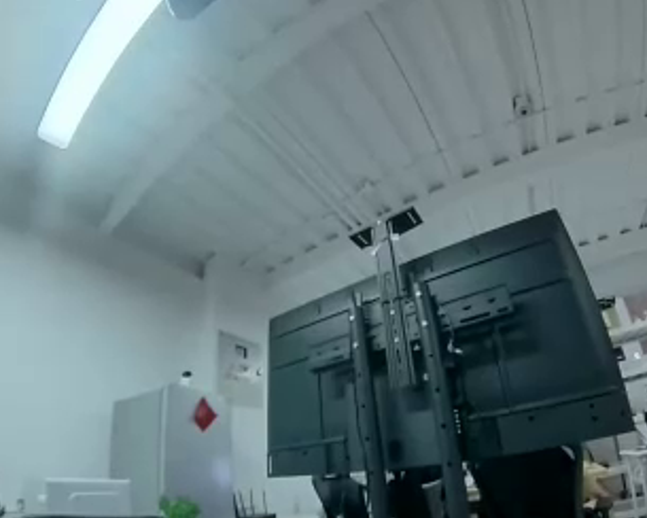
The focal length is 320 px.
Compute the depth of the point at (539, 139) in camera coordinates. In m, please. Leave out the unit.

2.192

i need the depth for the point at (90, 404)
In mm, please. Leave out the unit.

1742

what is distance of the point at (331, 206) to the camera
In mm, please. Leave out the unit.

2759

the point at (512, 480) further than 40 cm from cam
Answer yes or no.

Yes.

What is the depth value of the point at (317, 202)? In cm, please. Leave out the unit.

276.1

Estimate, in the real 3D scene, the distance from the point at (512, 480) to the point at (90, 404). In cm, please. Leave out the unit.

252.5

